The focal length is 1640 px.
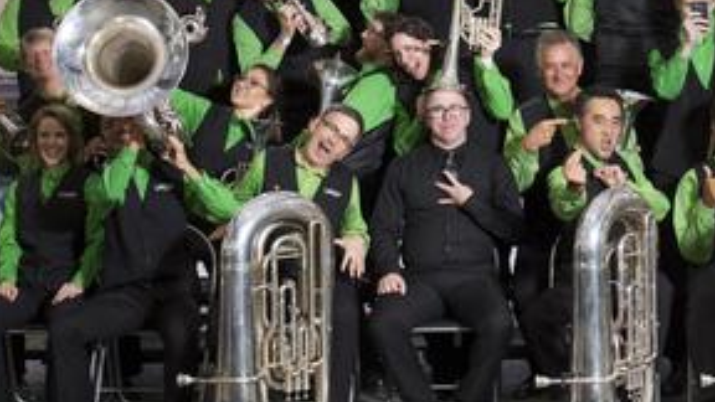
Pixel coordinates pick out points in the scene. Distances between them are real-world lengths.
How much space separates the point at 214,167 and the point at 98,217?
0.47 meters

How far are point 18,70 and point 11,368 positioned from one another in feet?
4.64

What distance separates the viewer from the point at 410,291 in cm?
566

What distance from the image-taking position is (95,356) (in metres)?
5.74

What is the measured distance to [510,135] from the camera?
599cm

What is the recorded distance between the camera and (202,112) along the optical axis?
20.2ft

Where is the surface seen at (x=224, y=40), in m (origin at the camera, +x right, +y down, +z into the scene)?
(-0.54, -0.66, 6.82)

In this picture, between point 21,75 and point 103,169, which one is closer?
point 103,169

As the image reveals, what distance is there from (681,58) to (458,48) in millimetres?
843

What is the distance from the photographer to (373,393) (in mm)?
6403

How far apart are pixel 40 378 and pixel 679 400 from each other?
2.75 meters

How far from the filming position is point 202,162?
6.09 meters

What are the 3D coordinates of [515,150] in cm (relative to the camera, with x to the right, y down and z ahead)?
(57, -18, 591)

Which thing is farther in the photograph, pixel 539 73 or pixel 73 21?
pixel 539 73

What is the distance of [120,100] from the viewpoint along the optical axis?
5.18m

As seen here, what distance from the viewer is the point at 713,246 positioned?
5.57 metres

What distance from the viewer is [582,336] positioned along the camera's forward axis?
4.88 metres

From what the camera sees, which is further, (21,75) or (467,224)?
(21,75)

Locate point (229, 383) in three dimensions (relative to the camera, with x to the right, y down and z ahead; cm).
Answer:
(-38, 54, 502)

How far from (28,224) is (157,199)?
1.65 ft

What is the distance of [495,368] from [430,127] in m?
0.88
